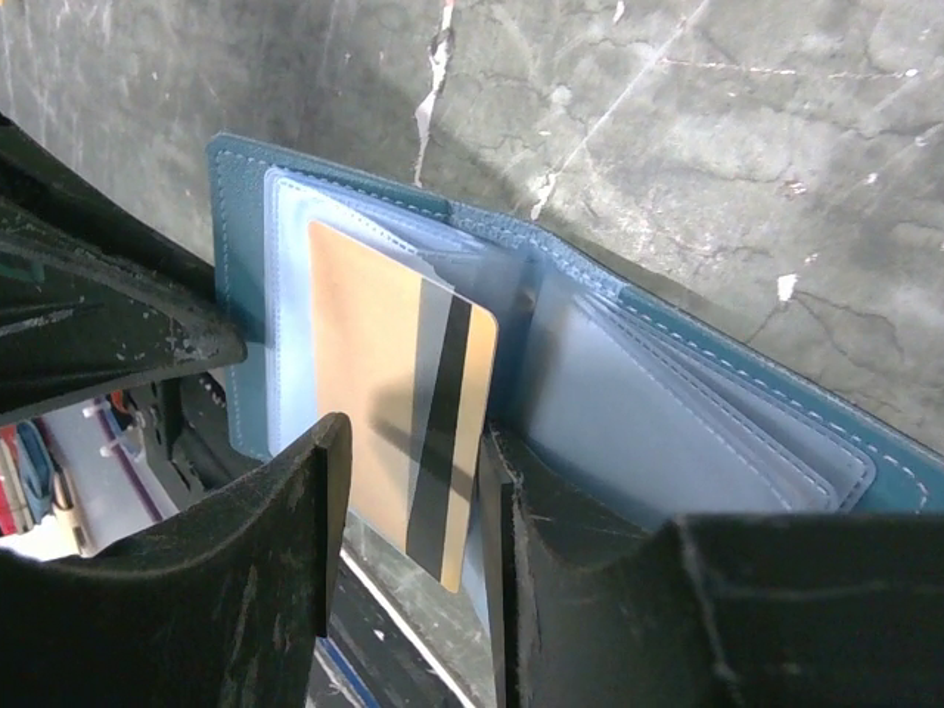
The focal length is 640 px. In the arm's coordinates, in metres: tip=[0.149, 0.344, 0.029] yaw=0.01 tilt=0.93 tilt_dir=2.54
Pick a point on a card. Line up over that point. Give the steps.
Card: at (401, 332)
Going straight down, the gripper lands at: (413, 431)
Offset right in the picture ≈ 0.001 m
Offset up in the picture ≈ 0.025 m
Picture right, in the arm's axes = (cos(yaw), sin(yaw)) = (cos(0.01), sin(0.01)) = (1.000, 0.010)
Picture up, in the arm's axes = (-sin(yaw), cos(yaw)) = (-0.010, 1.000)
Move = offset right × picture right + offset up × picture up = 0.001 × (1.000, 0.010) + 0.025 × (-0.010, 1.000) = (0.001, 0.025) m
New position = tip + move = (0.149, 0.344) + (0.001, 0.025) = (0.150, 0.369) m
Length of the move = √(0.001² + 0.025²) = 0.025 m
Lined up to begin with (within 0.02 m)? 0.025 ≥ 0.02, so no
